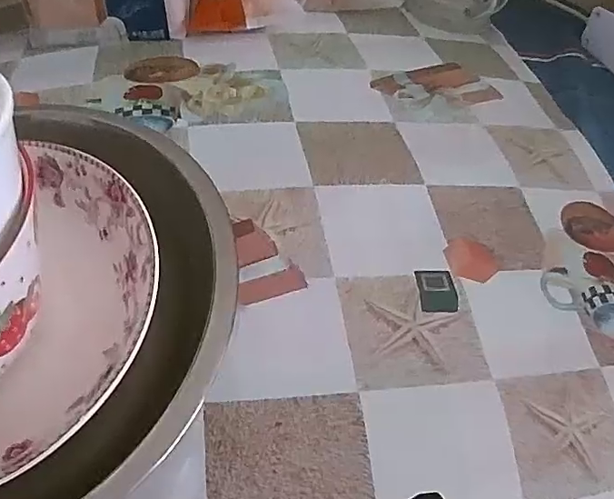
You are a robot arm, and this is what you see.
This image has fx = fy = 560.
**If you measured straight from the spot at (219, 485) to the spot at (342, 184) with a ruler, what would you get?
A) 178 mm
B) 358 mm**
A) 178 mm

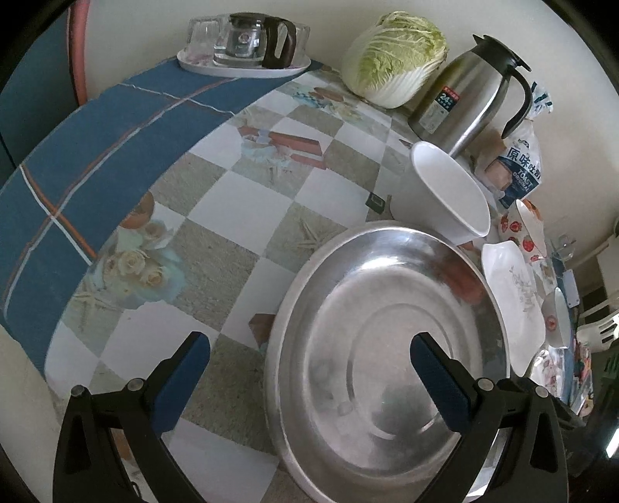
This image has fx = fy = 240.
**If you measured straight from the spot at (321, 162) to the spot at (469, 299) with a ruler, what would you get?
A) 37 mm
B) 66 mm
C) 207 mm
D) 116 mm**
C) 207 mm

